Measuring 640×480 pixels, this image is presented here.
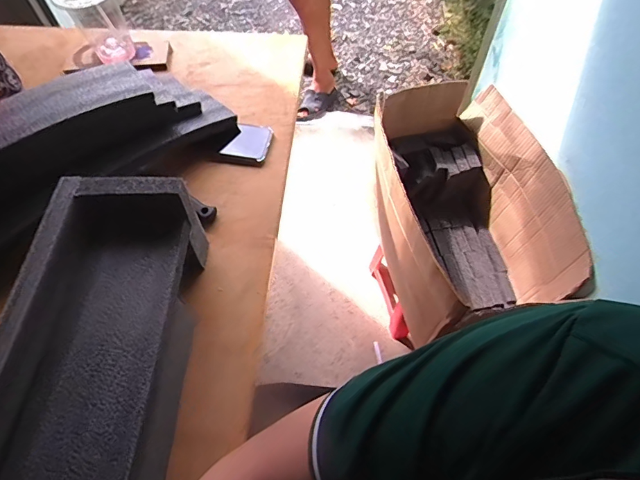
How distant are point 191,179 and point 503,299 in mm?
741

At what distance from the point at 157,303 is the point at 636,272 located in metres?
0.671

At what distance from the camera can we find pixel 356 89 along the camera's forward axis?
6.849 ft

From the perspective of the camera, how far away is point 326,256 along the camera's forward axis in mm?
1603

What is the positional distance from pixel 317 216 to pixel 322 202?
5.8 centimetres

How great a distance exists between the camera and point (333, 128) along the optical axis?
1.815 metres

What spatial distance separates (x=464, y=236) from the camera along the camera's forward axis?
1.049 metres

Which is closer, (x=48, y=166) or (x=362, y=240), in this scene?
(x=48, y=166)

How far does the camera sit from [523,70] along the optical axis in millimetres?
1124

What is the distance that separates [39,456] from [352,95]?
6.411 ft

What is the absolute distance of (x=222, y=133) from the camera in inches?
28.81

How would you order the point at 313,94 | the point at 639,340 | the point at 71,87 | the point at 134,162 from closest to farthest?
the point at 639,340
the point at 71,87
the point at 134,162
the point at 313,94

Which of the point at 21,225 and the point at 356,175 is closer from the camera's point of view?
the point at 21,225

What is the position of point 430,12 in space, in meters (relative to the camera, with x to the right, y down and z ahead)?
(0.650, -1.330, 2.433)

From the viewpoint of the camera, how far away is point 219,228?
2.162 ft

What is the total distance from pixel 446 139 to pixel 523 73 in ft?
1.092

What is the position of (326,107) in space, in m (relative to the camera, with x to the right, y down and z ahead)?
(0.029, -0.614, 1.933)

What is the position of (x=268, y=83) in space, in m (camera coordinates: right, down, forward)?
(-0.102, -0.311, 0.827)

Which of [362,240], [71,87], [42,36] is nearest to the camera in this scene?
[71,87]

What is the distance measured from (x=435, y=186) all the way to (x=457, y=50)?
1575 mm

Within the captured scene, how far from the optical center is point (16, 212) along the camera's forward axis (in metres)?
0.651

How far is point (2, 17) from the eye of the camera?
125.1 cm

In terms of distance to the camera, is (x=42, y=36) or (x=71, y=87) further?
(x=42, y=36)
